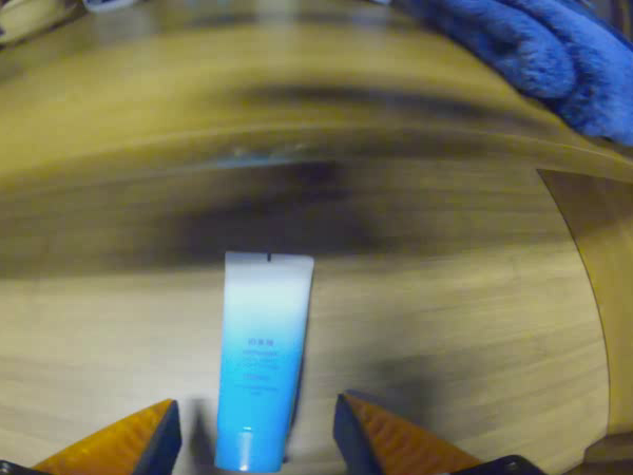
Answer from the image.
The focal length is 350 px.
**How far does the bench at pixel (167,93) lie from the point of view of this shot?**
10 centimeters

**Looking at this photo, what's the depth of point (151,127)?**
9 centimeters

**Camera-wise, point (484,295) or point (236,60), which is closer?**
Point (236,60)

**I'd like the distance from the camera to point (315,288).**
18 centimeters

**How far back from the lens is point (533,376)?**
16 centimeters

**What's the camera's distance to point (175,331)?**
16 centimeters

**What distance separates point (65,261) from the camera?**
18 centimeters

